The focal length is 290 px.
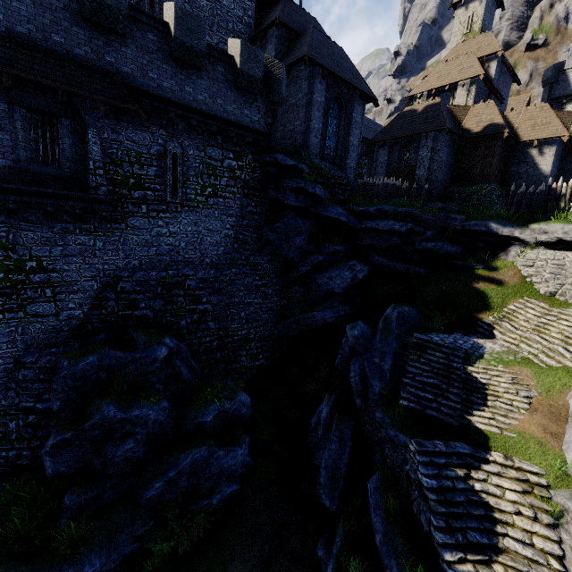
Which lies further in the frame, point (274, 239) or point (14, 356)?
point (274, 239)

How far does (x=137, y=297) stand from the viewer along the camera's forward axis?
13.1 metres

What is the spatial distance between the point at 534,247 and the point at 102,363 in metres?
23.0

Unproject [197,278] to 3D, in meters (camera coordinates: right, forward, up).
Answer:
(-4.51, 14.66, 0.39)

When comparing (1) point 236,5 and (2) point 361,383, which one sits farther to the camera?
(1) point 236,5

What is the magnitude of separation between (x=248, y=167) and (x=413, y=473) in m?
15.5

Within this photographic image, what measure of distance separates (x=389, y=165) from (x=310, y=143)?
11424 mm

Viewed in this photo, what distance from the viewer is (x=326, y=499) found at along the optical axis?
38.7ft

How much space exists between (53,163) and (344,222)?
16.1 meters

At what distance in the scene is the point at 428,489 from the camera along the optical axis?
29.5 ft

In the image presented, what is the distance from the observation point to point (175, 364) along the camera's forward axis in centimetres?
1304

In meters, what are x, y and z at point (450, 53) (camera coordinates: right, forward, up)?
(17.43, 30.23, 24.61)

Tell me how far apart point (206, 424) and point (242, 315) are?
612cm

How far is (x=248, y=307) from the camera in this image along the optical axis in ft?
55.3

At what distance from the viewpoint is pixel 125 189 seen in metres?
12.2

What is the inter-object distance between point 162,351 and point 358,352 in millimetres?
9053

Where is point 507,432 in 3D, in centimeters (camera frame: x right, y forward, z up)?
(798, 1032, -527)

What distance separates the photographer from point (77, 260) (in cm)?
1164

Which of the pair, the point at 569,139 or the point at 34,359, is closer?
the point at 34,359

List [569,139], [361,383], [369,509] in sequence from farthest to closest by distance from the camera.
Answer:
1. [569,139]
2. [361,383]
3. [369,509]

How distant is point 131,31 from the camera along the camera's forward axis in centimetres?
1094

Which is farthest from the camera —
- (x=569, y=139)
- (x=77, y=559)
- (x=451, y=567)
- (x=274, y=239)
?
(x=569, y=139)

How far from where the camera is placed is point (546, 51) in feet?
212
